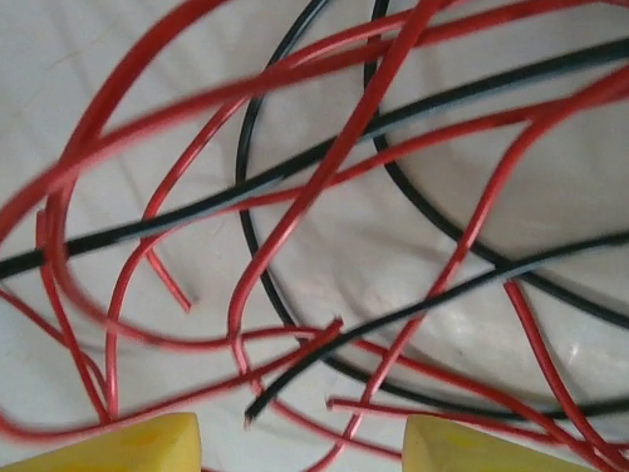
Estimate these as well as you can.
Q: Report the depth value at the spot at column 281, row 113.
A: 14.2 centimetres or so.
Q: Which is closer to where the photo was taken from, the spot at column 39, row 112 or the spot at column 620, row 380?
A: The spot at column 620, row 380.
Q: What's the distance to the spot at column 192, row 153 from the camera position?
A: It's about 15.7 centimetres away.
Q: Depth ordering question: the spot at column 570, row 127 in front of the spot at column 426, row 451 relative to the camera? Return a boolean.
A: False
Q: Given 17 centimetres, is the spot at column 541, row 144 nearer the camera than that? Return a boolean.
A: True
